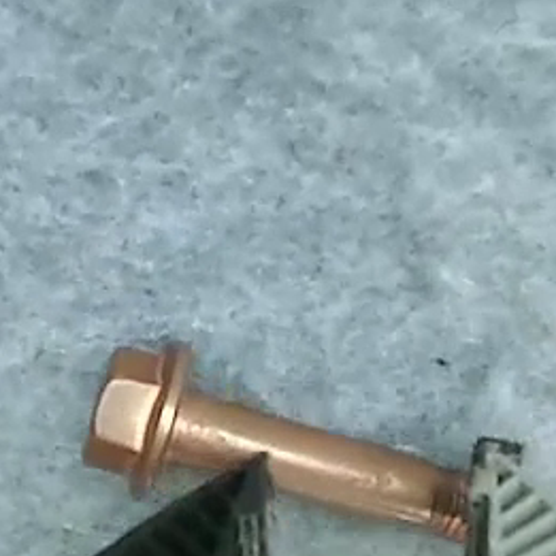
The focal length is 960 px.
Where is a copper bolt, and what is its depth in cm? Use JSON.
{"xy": [273, 452], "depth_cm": 10.7}
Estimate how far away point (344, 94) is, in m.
0.082
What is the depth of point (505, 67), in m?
0.080
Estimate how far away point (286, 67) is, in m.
0.081
